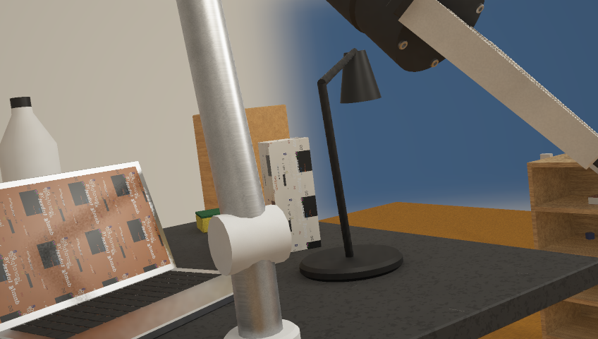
> Let me know the depth of the laptop near (94, 260). [centimeters] Leave out the unit.
87.4
> For my depth test, please say which of the point at (322, 266) and the point at (288, 143) is the farther object.
point at (288, 143)
> From the camera, how far is the box near (292, 188)? [centimeters] Leave out the unit.
103.8
> Give me the depth of the point at (67, 247). [centimeters] Leave out the unit.
85.0
> I'm wondering how far the box near (292, 188) is from the laptop near (94, 260). [centimeters] Leave out the unit.
34.1
> Looking at this photo, is the point at (349, 99) or the point at (109, 290) farther from where the picture was taken?
point at (349, 99)
> the point at (327, 239) or the point at (349, 275) nearer to camera
point at (349, 275)
> Distance between the point at (349, 275) and the point at (288, 143) please
[centimeters] Leave out the unit.
29.8
